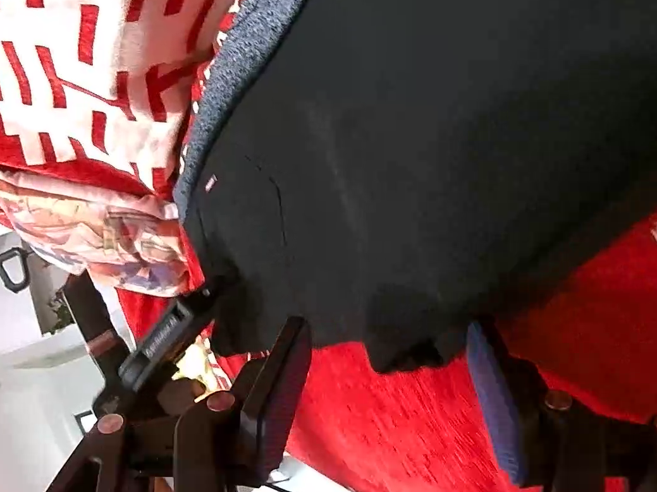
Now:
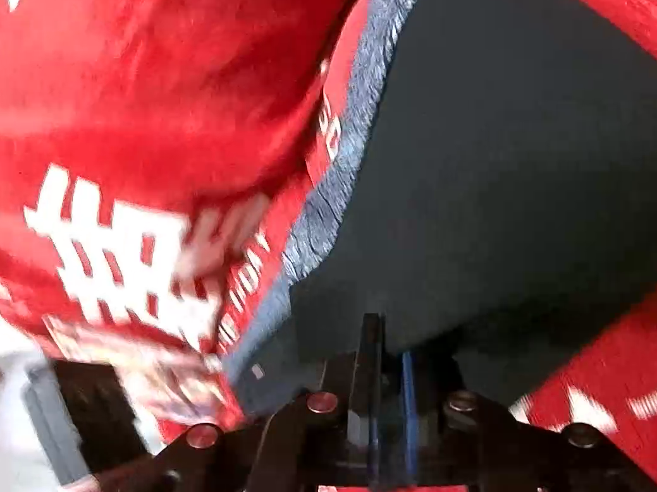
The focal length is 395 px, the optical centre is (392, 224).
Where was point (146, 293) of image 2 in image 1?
[91, 113]
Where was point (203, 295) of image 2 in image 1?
[160, 112]
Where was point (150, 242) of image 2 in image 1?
[90, 22]
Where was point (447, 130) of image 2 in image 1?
out of view
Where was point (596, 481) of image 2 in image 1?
on the gripper
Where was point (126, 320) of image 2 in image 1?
[71, 156]
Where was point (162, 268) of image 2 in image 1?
[105, 63]
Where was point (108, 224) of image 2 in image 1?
[40, 3]
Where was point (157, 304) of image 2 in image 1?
[104, 126]
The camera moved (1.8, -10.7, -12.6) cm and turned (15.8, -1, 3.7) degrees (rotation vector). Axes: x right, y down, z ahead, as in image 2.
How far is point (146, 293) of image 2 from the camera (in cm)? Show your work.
In image 1: (91, 113)
Lens distortion: too large to triangulate
Depth ≈ 47.2 cm
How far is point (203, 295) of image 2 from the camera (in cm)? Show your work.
In image 1: (160, 112)
Lens distortion: too large to triangulate
Depth ≈ 51.7 cm
